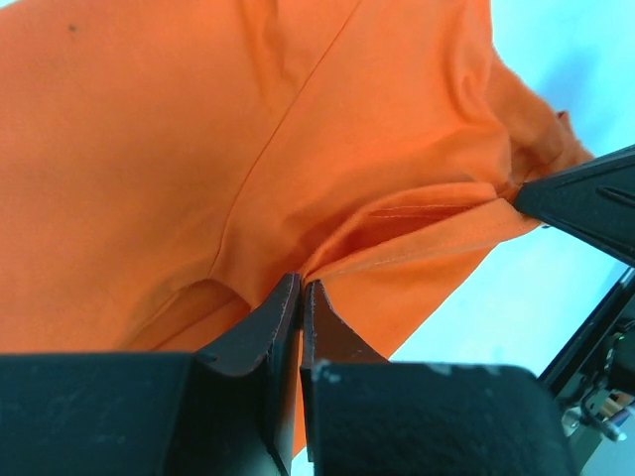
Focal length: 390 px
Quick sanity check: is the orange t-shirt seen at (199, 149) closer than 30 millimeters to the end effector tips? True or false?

False.

